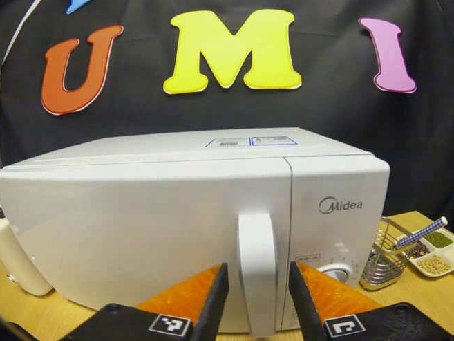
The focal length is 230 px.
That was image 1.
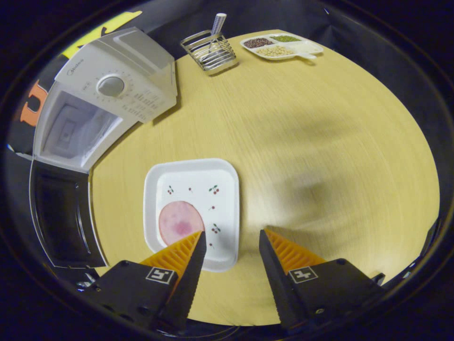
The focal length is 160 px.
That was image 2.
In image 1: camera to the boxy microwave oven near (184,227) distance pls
132 millimetres
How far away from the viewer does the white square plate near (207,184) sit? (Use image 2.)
189 millimetres
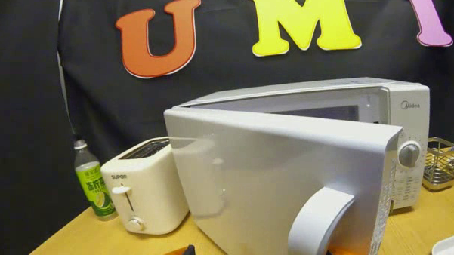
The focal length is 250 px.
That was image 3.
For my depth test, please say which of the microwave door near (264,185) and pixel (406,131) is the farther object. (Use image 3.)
pixel (406,131)
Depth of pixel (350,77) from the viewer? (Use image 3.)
633 millimetres
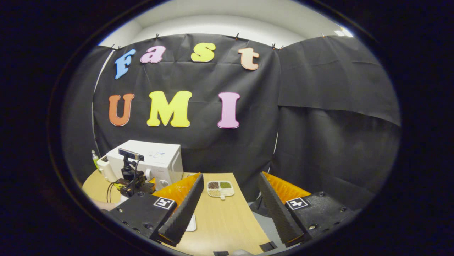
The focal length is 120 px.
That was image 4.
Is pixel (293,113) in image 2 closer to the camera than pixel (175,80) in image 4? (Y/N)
Y
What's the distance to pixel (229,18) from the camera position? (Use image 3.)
667 millimetres
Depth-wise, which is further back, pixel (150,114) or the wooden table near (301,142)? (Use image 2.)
pixel (150,114)
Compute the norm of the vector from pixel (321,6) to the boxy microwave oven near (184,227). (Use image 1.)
690 millimetres
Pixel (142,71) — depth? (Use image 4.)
602 millimetres
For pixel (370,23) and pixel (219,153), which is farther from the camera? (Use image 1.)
pixel (370,23)
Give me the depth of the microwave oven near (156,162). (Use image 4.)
437 millimetres
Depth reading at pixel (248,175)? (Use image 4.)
988 millimetres
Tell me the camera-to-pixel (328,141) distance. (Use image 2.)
151 millimetres
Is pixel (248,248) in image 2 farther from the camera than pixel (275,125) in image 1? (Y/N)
N
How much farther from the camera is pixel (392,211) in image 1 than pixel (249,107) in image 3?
199 millimetres
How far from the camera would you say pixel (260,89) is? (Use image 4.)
841 millimetres
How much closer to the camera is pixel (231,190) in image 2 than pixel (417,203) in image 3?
127 millimetres
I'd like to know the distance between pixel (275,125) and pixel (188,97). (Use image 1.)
220 millimetres
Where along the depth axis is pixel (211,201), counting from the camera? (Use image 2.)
182 millimetres
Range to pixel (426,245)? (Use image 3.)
202 millimetres
